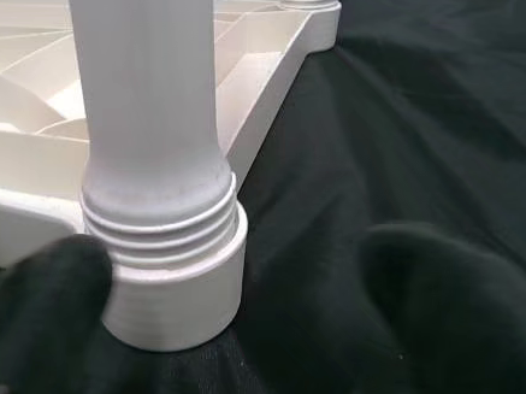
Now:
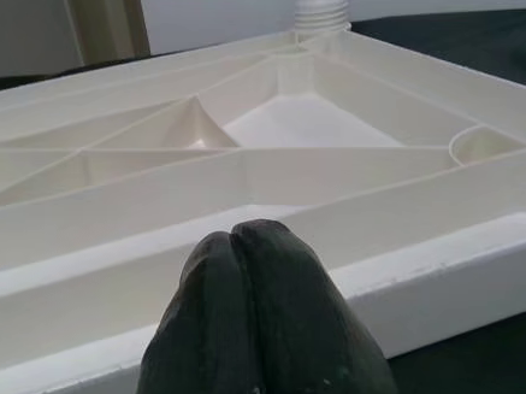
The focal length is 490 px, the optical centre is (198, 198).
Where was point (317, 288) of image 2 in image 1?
on the gripper
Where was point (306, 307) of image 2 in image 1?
on the gripper
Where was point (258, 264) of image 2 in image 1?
on the gripper
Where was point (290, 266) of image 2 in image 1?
on the gripper
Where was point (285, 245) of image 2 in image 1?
on the gripper
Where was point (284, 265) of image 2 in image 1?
on the gripper
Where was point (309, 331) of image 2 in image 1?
on the gripper
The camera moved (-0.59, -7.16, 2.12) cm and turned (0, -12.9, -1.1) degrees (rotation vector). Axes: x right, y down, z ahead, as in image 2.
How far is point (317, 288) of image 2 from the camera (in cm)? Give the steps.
In image 1: it moves with the camera, so can't triangulate
Depth ≈ 6.9 cm
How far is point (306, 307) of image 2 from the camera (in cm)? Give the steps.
In image 1: it moves with the camera, so can't triangulate
Depth ≈ 6.5 cm
